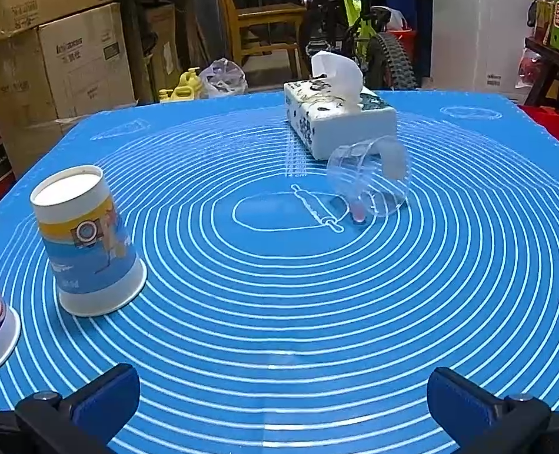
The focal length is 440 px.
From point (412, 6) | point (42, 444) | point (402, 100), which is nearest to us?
point (42, 444)

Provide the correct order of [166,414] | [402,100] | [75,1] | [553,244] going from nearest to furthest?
[166,414] < [553,244] < [402,100] < [75,1]

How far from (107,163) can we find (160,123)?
122 mm

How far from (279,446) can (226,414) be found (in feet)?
0.111

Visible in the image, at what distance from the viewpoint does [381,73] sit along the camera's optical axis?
89.3 centimetres

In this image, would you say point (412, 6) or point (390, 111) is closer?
point (390, 111)

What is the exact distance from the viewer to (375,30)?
3.705 ft

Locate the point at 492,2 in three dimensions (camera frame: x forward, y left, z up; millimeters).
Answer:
(1216, -706, 774)

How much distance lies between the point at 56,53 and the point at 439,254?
1.014 metres

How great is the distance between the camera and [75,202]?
24.2 cm

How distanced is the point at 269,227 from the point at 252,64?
2369 mm

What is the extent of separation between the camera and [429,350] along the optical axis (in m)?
0.233

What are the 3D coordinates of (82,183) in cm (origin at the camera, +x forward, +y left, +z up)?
(25.5, 12.3, 2.9)

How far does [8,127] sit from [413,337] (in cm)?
116.7

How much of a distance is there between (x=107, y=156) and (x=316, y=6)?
140.9 centimetres

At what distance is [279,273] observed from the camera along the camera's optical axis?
0.300 m

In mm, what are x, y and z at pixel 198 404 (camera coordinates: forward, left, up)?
(215, 43, -93)

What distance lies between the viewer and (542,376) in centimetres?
20.6

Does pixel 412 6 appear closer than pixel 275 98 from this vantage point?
No

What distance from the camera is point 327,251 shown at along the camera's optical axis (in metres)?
0.317

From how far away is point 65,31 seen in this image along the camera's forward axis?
36.78 inches

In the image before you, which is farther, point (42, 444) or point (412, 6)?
point (412, 6)

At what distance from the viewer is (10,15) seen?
761 millimetres
